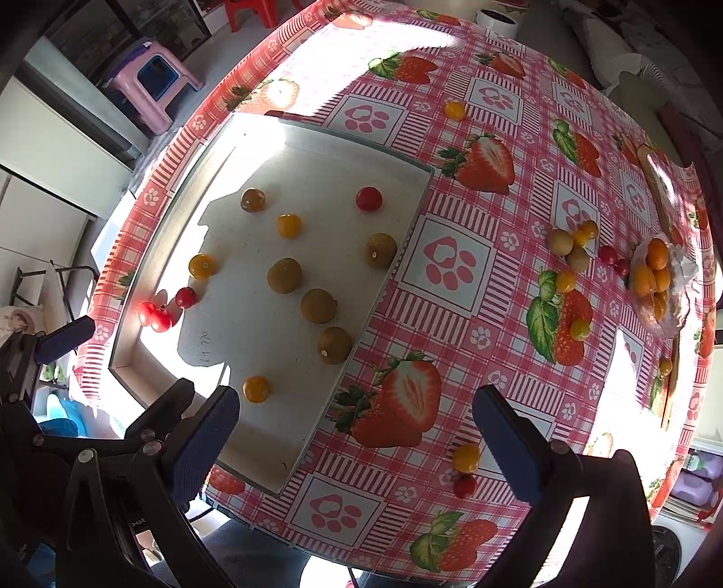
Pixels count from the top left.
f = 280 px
[request] Give the 3D distance separating the lone yellow tomato near (454, 110) and the spot at pixel (426, 116).
(1) 0.075 m
(2) 0.033 m
(3) 0.050 m
[reply] 2
[request] Distance, the strawberry-print tablecloth near (452, 263) to the spot at pixel (366, 282)?
(1) 0.116 m
(2) 0.075 m
(3) 0.048 m
[reply] 2
[request] What is the distance between the camera and the strawberry-print tablecloth near (452, 263)?
(1) 0.108 m
(2) 0.222 m
(3) 0.052 m
(4) 0.457 m
[reply] 2
[request] Tell me the distance between the camera and the spot at pixel (336, 480).
(1) 0.966 m
(2) 0.448 m
(3) 0.097 m
(4) 0.208 m
[reply] 4
[request] For this image, determine the depth of the lone yellow tomato near (454, 110).
(1) 0.114 m
(2) 0.226 m
[reply] 2
